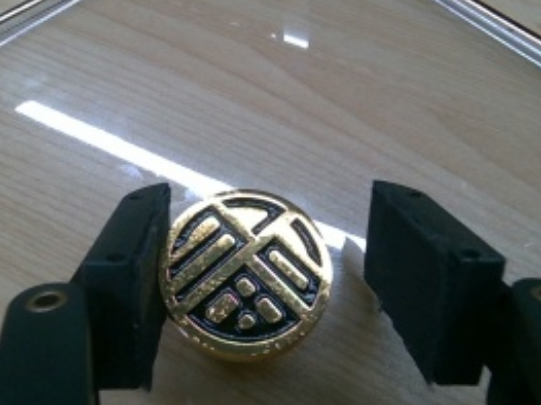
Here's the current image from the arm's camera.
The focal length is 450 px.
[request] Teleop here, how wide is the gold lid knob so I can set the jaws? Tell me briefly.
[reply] roughly 30 millimeters
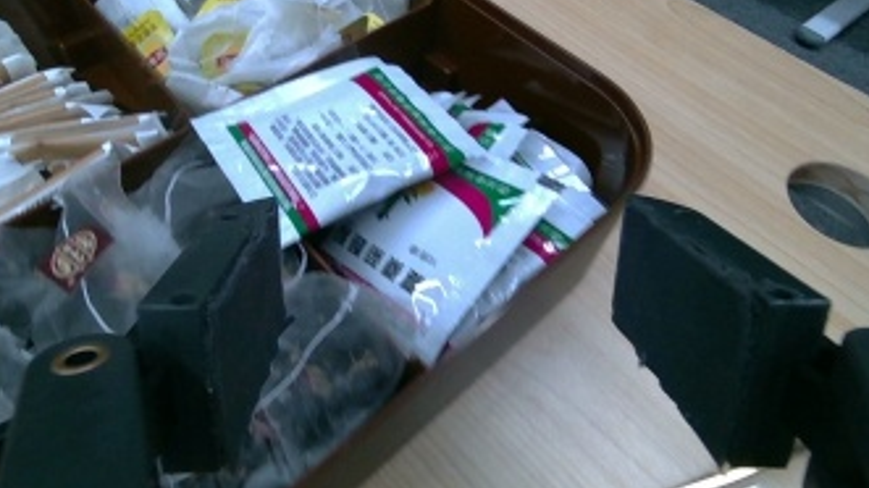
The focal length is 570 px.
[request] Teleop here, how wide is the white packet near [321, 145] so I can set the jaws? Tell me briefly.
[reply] roughly 79 millimeters
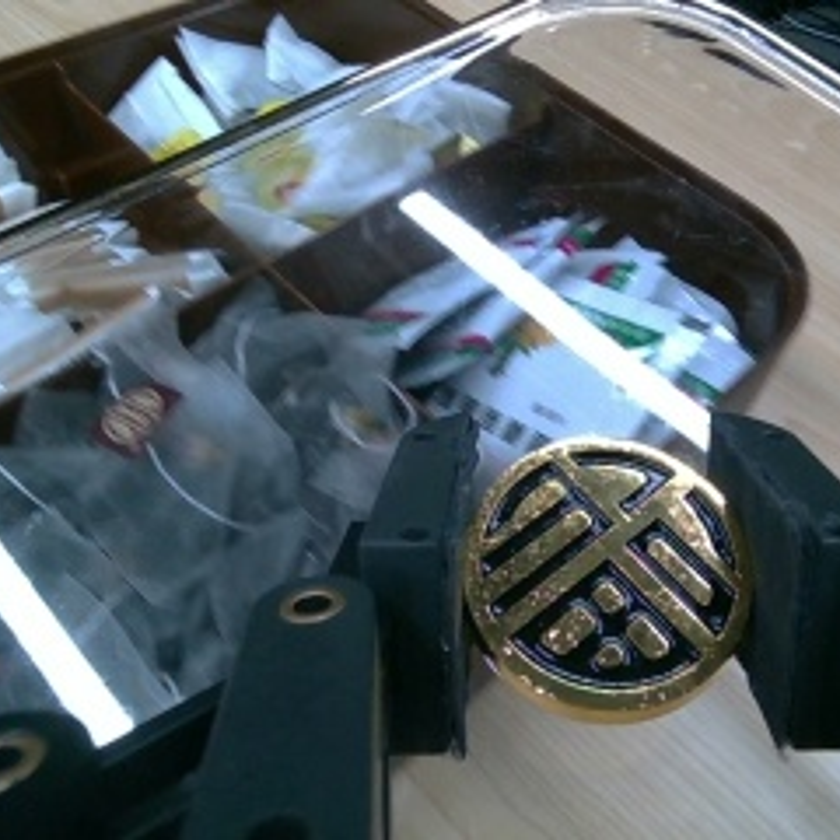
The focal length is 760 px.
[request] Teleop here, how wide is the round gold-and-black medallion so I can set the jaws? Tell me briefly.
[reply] roughly 30 millimeters
